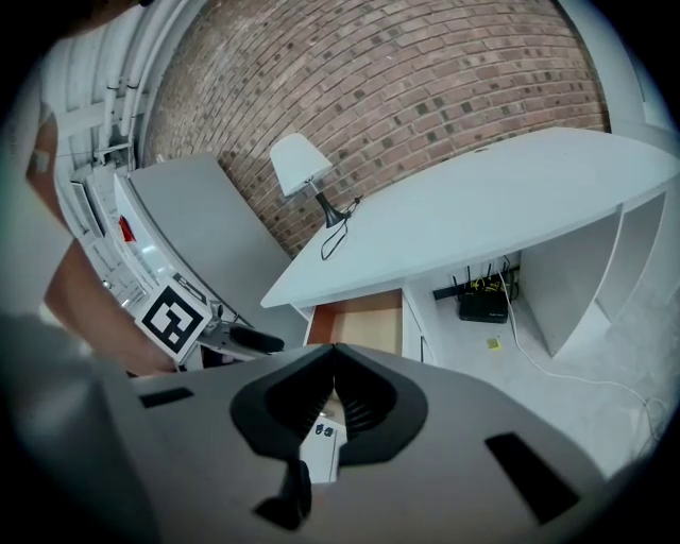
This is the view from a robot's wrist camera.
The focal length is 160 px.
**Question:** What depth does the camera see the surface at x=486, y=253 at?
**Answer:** 5.7 inches

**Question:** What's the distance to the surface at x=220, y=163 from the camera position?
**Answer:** 31.3 inches

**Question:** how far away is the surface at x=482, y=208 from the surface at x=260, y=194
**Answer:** 40.7 inches

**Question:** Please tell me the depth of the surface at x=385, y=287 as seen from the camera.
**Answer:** 12.2 inches

